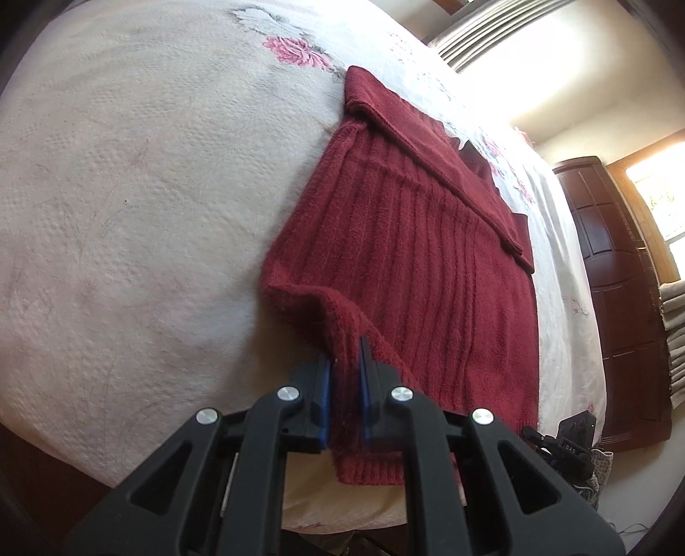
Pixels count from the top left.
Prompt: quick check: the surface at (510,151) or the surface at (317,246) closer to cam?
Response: the surface at (317,246)

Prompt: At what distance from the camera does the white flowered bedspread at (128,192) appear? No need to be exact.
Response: approx. 4 in

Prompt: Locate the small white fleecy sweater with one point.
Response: small white fleecy sweater not visible

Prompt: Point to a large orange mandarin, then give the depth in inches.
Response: no large orange mandarin visible

